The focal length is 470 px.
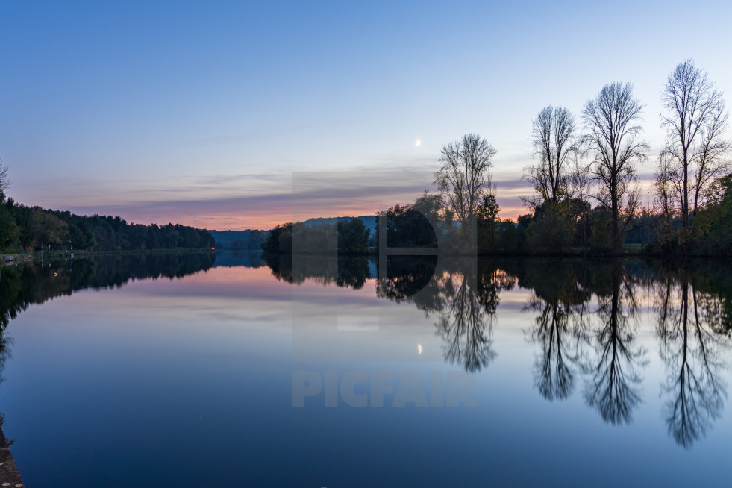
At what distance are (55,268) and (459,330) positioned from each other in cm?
3920

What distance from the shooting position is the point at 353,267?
35635 mm

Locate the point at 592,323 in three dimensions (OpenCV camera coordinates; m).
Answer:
(4.86, 1.71, 9.87)

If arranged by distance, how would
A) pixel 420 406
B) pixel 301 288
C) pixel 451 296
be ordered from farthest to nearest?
pixel 301 288 > pixel 451 296 > pixel 420 406

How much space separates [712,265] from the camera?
25.4 metres

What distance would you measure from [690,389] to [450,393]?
10.1ft

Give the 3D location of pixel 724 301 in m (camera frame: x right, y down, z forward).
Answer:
(9.88, 1.58, 12.54)

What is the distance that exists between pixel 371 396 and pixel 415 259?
37.9 metres

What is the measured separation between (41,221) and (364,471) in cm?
8233

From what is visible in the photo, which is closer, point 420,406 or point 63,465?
point 63,465

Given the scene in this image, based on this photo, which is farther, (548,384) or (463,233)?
(463,233)

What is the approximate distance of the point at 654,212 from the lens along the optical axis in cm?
3193

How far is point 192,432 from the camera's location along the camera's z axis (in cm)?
474

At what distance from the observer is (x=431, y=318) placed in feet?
37.3

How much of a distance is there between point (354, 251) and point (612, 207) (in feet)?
121

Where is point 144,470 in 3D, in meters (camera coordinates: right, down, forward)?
(-1.83, 1.88, 3.93)

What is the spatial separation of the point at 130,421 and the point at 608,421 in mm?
5078

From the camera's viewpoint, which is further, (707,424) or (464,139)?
(464,139)

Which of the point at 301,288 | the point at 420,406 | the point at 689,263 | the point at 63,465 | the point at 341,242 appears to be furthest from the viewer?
the point at 341,242

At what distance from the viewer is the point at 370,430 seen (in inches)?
183

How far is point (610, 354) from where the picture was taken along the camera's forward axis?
740cm

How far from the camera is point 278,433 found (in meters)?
4.63

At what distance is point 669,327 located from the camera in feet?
31.2
